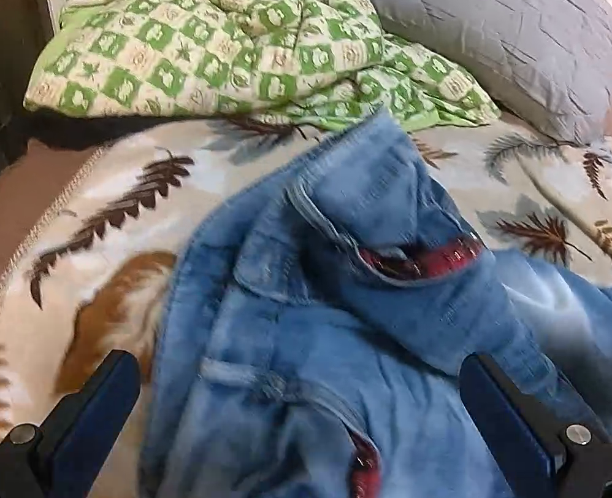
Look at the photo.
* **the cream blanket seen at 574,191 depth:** 17in
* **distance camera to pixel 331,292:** 10in
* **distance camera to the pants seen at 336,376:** 9in
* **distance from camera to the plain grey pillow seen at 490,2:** 18in
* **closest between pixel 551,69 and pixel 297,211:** pixel 297,211
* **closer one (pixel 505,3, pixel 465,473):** pixel 465,473
